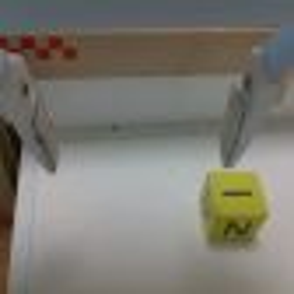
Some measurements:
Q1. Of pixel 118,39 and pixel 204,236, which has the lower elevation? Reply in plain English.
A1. Pixel 204,236 is lower.

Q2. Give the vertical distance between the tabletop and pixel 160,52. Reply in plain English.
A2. Its height is 0.090 m.

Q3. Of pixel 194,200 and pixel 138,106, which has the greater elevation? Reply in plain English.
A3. Pixel 138,106 is higher.

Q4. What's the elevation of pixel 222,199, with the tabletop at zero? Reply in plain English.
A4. It's 0.034 m up.

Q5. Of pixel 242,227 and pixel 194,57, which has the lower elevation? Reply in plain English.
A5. Pixel 242,227 is lower.

